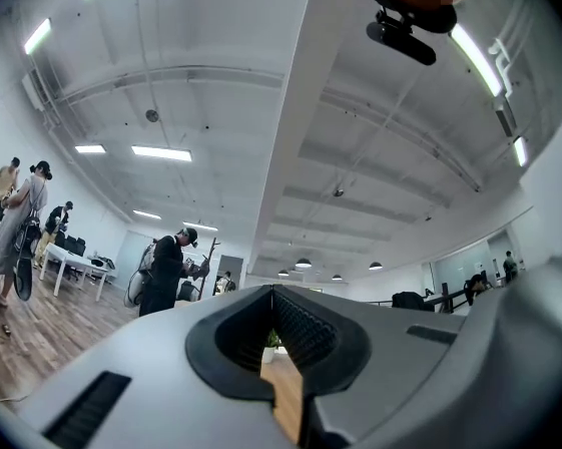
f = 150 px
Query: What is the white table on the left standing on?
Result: The white table is standing on a wood-look floor.
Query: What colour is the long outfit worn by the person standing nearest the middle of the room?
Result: That person's long outfit is black.
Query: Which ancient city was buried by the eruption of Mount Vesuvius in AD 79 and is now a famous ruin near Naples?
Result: Pompeii
Query: Where along the depth axis is the high white ceiling at column 284, row 160, counting from the camera in feet?
Result: 3.8
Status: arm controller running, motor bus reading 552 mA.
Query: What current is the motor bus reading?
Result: 552 mA
Query: how far away is the surface at column 242, row 254 from the camera in this shot
Answer in feet.
Result: 18.3
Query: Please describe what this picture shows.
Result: A wide-angle view from a gripper shows a large white room with ceiling lights, a wood-look floor, a white table and several people standing around.
Query: Estimate the camera's range to the surface at column 204, row 133. Answer in feet.
Result: 7.6
